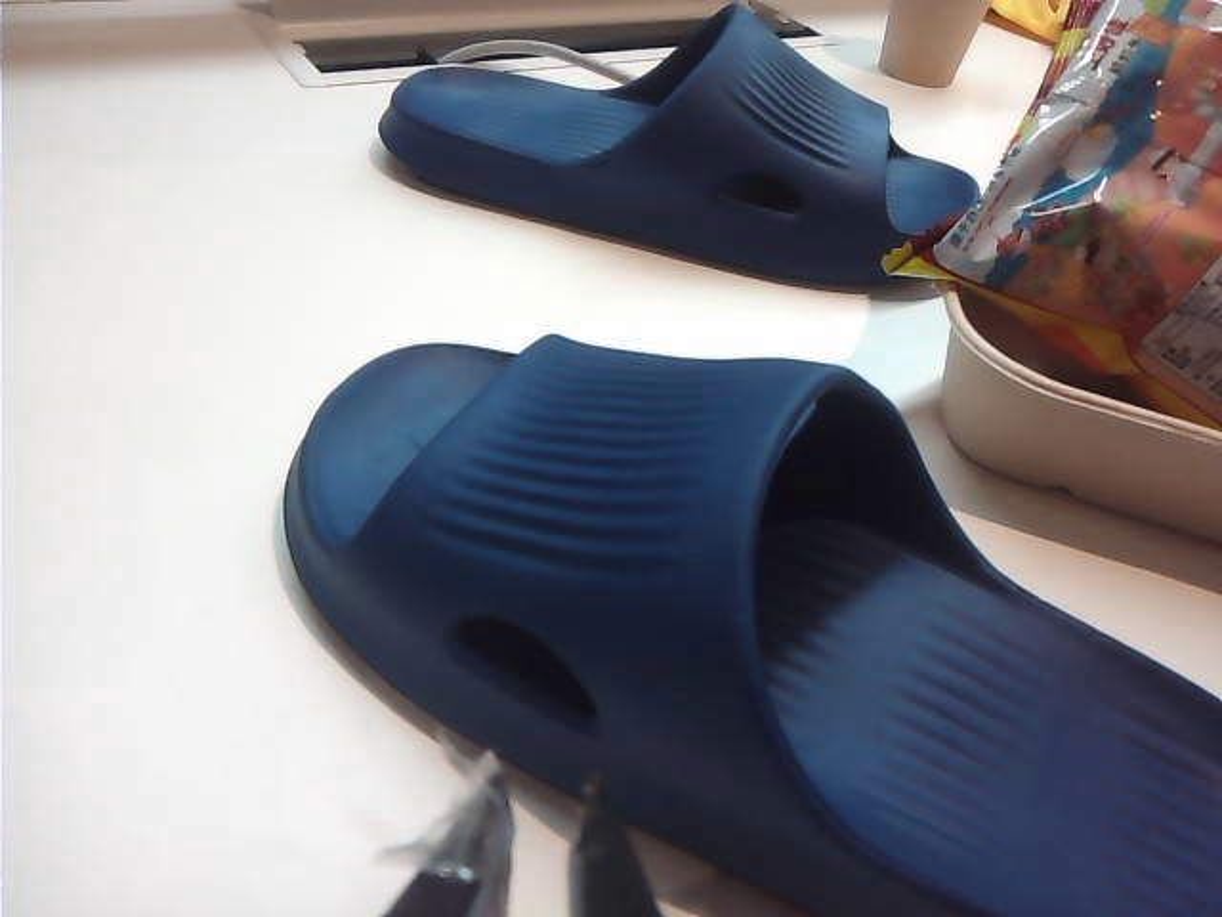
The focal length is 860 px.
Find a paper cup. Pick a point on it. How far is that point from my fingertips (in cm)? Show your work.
Where the fingertips would meet: pixel (542, 808), depth ≈ 9.5 cm
Paper cup: pixel (930, 33), depth ≈ 57.8 cm
Ahead = object depth - fingertip depth = 57.8 - 9.5 = 48.3 cm
Right of the fingertips ≈ 21.0 cm
Down from the fingertips ≈ -32.1 cm
Straight-line distance = √(ahead² + right² + down²) = √(48.3² + 21.0² + (-32.1)²) = 61.7 cm
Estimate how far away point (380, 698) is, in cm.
20.9
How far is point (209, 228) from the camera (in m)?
0.352
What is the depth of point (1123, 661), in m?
0.211
